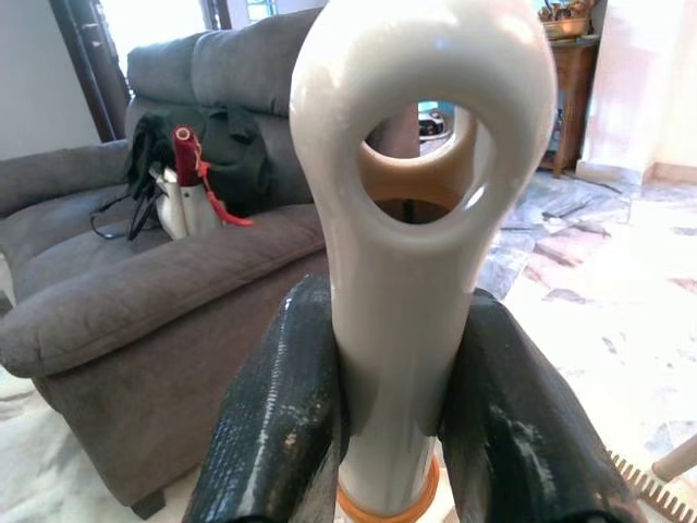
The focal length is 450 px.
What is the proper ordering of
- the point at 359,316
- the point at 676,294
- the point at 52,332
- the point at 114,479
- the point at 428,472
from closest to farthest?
the point at 359,316, the point at 428,472, the point at 52,332, the point at 114,479, the point at 676,294

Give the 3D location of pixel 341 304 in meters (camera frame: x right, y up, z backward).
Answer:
(-0.001, -0.007, -0.064)

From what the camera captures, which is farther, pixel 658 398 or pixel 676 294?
pixel 676 294

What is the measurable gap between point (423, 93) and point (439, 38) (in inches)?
0.41

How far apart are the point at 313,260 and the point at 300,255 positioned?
3.6 centimetres

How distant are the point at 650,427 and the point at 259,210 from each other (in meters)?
0.955

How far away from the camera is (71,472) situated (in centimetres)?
100.4

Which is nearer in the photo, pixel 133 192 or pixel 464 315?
pixel 464 315

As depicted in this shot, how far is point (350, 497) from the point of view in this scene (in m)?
0.093

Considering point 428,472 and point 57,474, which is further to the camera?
point 57,474

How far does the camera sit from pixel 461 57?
7.8cm

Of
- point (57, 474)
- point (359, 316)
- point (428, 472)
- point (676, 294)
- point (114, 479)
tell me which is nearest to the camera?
point (359, 316)

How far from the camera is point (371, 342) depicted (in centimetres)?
6.4

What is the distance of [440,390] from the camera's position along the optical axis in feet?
0.237

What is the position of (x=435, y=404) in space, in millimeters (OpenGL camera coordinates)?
(14, -25, -74)

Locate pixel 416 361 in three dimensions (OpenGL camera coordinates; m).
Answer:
(0.010, -0.015, -0.066)

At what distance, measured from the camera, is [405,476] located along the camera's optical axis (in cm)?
8.8

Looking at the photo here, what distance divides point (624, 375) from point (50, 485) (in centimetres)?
135.9

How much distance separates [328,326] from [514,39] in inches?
2.40

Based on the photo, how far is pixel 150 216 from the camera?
3.537 ft

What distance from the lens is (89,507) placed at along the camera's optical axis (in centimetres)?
92.5

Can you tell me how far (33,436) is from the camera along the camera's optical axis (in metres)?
1.113

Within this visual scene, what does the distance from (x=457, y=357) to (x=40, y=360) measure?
724 mm
